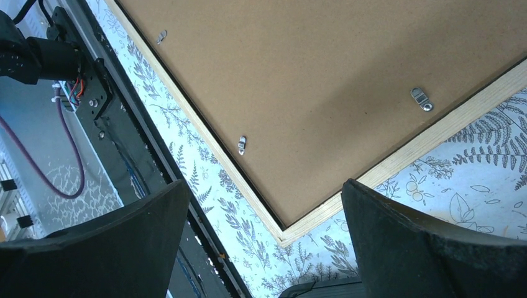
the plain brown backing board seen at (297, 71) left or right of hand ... Right.
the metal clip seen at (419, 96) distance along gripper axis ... 94 mm.
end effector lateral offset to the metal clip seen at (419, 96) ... Right: 127 mm.
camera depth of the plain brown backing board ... 275 mm.
